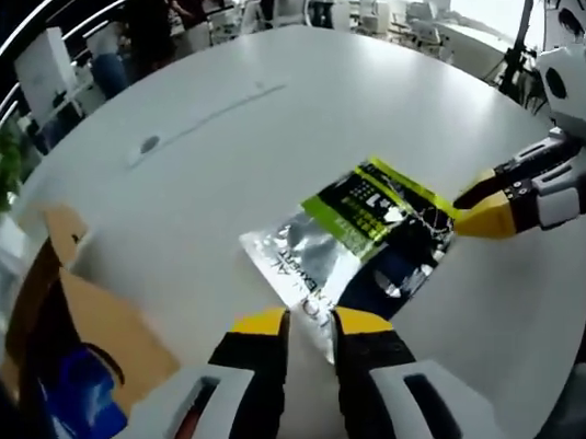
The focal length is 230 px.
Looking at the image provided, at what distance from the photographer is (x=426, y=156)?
8.70 inches

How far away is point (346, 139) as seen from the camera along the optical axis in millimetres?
248

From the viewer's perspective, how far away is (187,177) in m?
0.24

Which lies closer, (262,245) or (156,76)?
(262,245)

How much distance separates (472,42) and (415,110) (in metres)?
1.79

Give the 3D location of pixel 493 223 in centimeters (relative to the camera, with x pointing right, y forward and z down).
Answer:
(12.6, 10.7, 0.5)

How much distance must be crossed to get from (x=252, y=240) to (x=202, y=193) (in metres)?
0.09

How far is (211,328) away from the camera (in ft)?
0.50

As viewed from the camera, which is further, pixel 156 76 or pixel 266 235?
pixel 156 76

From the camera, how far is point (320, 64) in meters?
0.40

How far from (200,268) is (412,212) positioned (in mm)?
186

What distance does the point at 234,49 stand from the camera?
0.55 meters

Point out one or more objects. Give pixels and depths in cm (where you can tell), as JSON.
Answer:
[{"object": "white table", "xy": [228, 131], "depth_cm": 28.4}, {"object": "foil pouch", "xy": [365, 233], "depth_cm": 17.8}, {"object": "cardboard box", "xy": [85, 330]}]

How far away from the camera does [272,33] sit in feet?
2.13

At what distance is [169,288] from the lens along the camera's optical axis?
0.572ft

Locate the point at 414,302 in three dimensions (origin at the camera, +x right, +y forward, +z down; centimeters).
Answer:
(8.7, 14.5, 6.2)

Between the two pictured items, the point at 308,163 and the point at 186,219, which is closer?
the point at 186,219

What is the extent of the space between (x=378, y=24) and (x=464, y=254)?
15.223 ft
